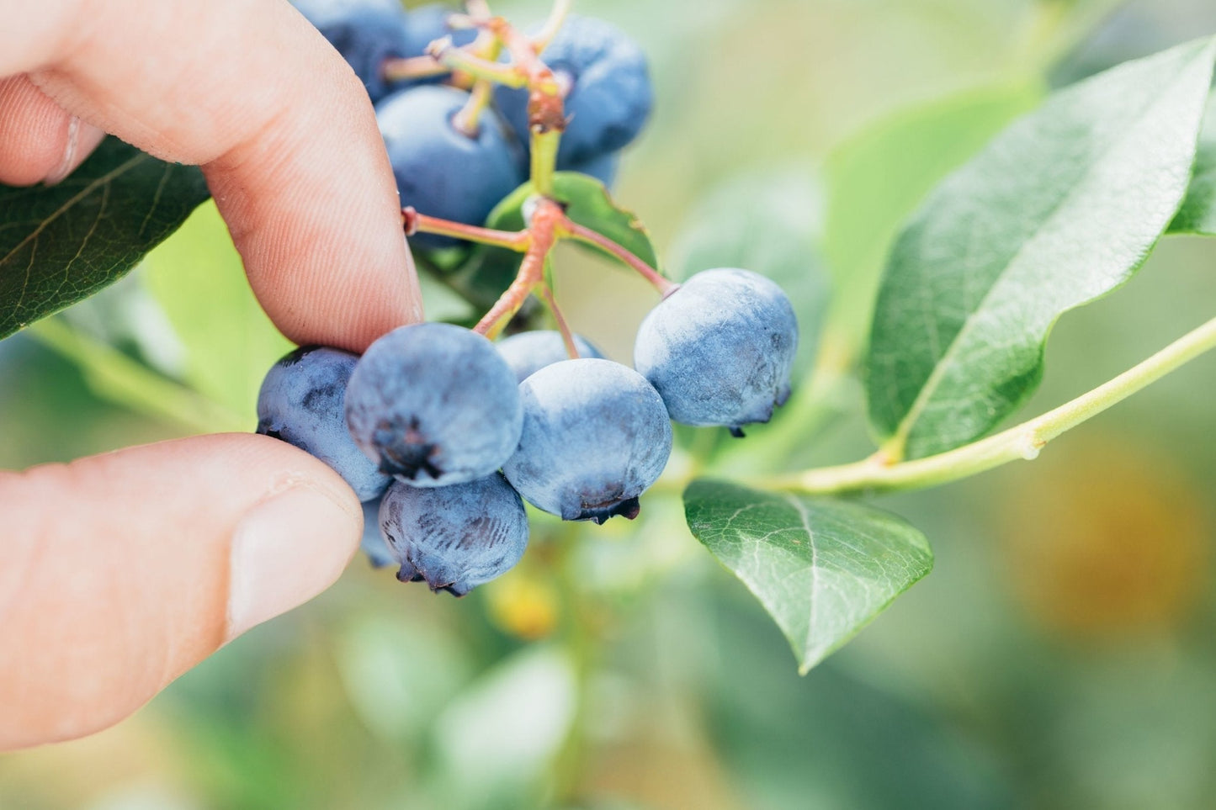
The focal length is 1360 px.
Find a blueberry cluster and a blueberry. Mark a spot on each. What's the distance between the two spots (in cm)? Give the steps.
Blueberry cluster: pixel (524, 419), depth ≈ 12.0 cm
Blueberry: pixel (434, 405), depth ≈ 11.2 cm
Difference across the image ≈ 0.7 cm
Depth difference = 12.0 − 11.2 = 0.8 cm
Total distance = √(difference across the image² + depth difference²) = √(0.7² + 0.8²) = 1.1 cm
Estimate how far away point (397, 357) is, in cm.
11.4
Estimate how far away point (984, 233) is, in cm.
15.0
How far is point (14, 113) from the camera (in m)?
0.134
